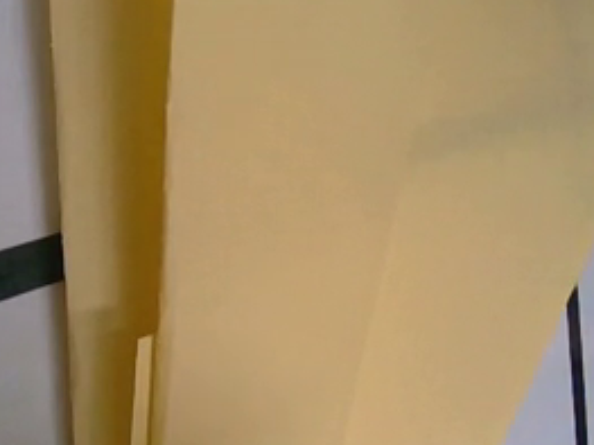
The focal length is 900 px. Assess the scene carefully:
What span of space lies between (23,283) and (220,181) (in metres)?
0.023

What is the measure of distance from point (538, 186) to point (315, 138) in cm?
4.9

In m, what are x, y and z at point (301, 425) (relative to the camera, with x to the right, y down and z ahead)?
(0.000, 0.022, 0.096)

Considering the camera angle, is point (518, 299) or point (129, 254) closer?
point (129, 254)

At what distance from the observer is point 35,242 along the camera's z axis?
0.243 feet

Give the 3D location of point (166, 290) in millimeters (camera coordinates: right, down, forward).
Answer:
(-12, 6, 82)

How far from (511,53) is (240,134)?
53mm

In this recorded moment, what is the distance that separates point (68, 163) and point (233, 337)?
0.081ft

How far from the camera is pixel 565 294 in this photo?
14.0 centimetres

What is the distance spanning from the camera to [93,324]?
7.7cm

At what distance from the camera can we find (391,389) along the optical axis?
0.358 ft

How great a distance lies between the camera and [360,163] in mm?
103

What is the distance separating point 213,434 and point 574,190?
79mm

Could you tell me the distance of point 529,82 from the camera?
13.1cm

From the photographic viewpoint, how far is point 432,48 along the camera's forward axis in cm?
11.4

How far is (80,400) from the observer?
3.02 inches

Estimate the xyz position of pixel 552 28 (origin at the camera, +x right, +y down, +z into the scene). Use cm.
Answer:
(3.7, -2.8, 13.5)

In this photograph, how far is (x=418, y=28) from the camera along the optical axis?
0.112 m
